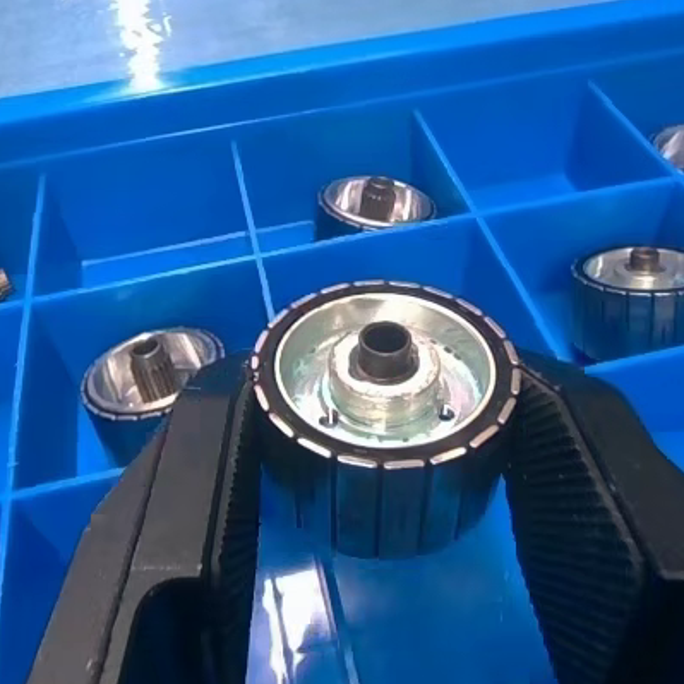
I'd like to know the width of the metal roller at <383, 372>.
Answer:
1in
